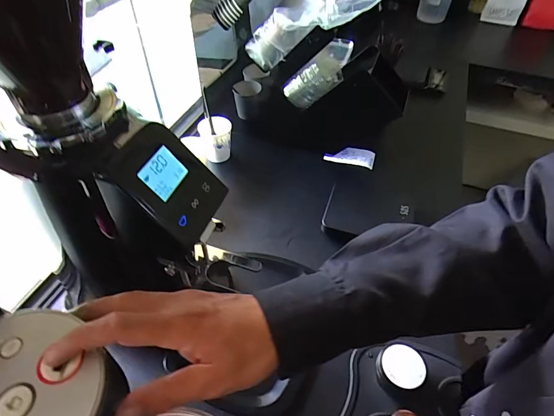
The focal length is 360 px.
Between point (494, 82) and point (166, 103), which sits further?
point (166, 103)

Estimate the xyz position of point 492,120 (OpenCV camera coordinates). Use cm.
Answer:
(77.8, -31.7, 131.1)

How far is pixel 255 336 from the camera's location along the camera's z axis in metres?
0.258

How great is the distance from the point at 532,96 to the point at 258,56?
109.8 centimetres

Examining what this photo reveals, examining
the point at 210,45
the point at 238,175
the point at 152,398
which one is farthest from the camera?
the point at 210,45

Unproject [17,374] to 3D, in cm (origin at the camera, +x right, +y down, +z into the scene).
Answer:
(-16.5, 10.6, 23.1)

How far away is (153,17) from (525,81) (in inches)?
54.24

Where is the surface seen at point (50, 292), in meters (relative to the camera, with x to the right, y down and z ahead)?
(-0.354, 0.132, 0.565)

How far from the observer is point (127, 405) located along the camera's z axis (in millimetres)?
236

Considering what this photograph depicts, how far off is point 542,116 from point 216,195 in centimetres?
148.4

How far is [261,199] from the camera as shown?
2.453 feet

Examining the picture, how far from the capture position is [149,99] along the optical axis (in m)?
1.868

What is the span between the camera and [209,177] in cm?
40.4

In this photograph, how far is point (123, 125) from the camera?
0.349 m

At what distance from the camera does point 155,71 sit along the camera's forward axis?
1698 mm

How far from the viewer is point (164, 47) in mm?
1546

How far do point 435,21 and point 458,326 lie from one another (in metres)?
1.362

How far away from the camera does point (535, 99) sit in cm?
127.8

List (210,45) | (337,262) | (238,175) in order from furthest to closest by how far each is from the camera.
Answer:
(210,45), (238,175), (337,262)

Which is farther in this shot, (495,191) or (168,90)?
(168,90)

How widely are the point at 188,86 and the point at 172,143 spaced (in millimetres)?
1465

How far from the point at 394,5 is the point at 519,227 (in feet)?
4.260
